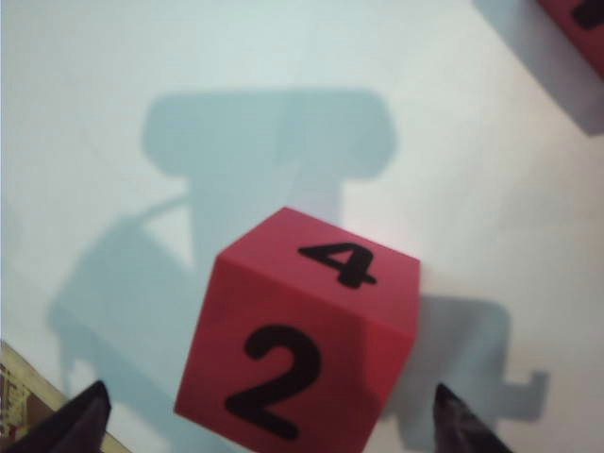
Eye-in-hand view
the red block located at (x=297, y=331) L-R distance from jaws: 0.6 cm right.
